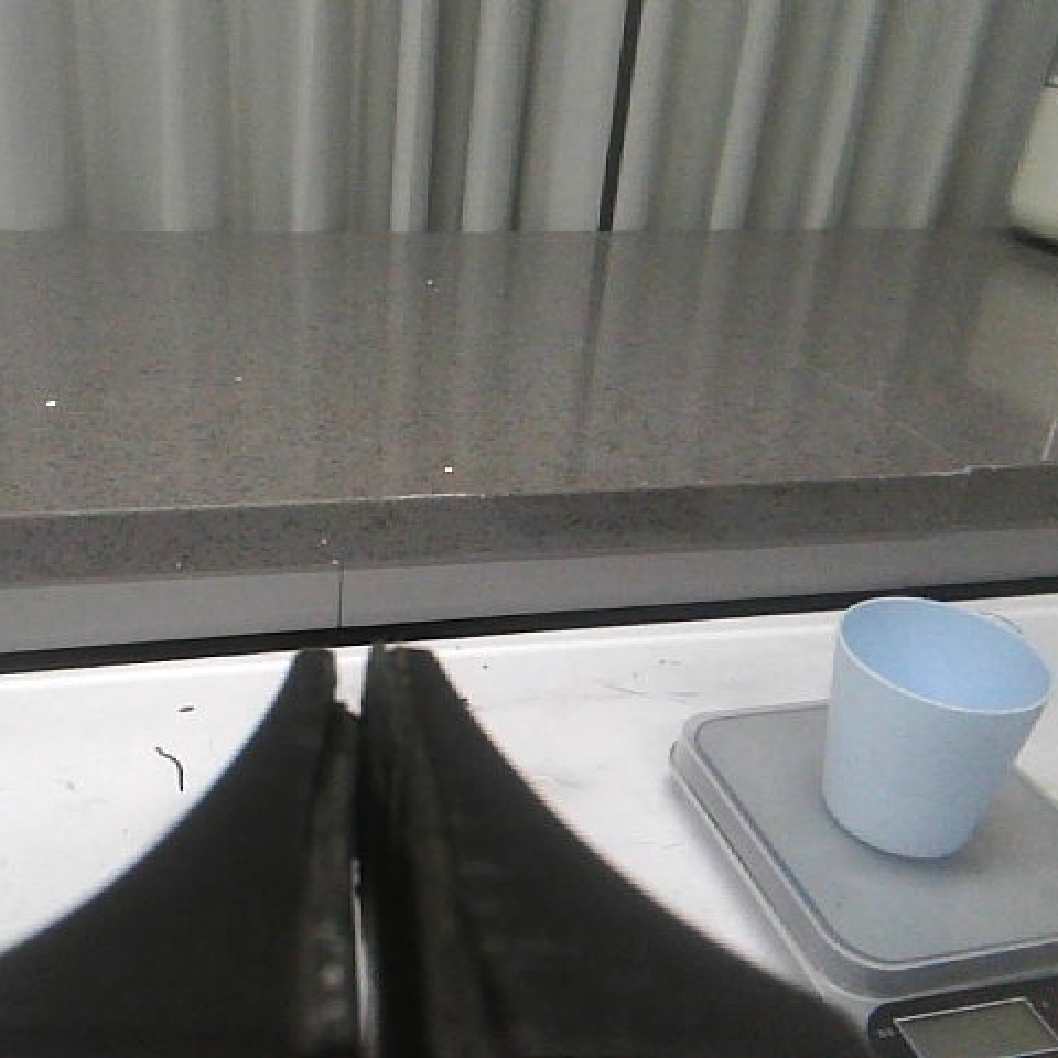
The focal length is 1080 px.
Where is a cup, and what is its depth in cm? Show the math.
Position in the image: (893, 721)
Endpoints: (906, 853), (955, 607)
Apparent size = sqrt((955 - 906)**2 + (853 - 607)**2) = 251 px
Real size ~ 10.0 cm
Depth = focal length * real size / apparent size = 1080 * 10.0 / 251 = 43.0 cm
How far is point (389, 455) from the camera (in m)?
0.633
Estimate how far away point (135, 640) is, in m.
0.600
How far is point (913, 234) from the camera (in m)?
1.232
